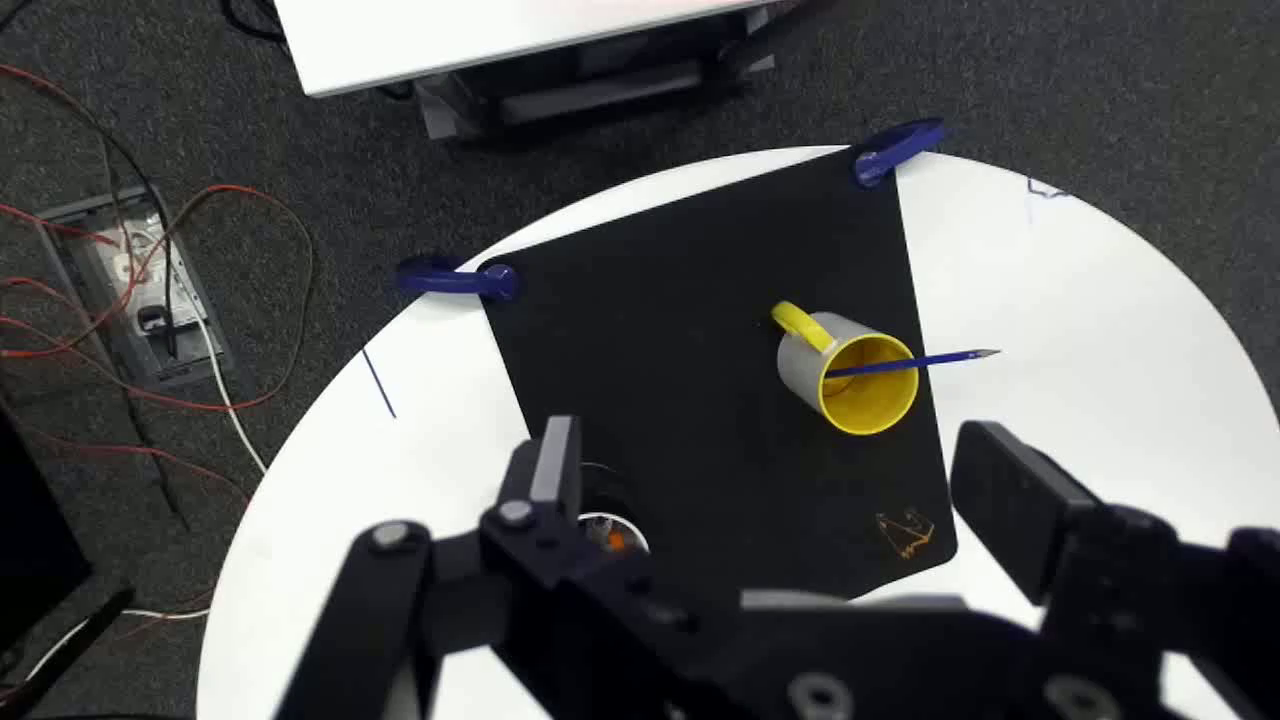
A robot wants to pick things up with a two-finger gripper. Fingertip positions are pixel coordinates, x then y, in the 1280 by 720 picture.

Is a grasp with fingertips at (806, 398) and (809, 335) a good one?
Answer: No

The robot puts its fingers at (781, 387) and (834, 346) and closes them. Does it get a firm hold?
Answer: No

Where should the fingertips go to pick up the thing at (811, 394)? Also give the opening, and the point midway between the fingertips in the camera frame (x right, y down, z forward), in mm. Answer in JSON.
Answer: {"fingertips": [[794, 402], [855, 312]], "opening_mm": 88, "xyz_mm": [158, -1, 554]}

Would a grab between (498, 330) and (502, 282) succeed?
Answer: No

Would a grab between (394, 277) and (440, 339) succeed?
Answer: No

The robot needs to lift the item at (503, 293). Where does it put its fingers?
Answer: [[456, 257], [458, 301]]

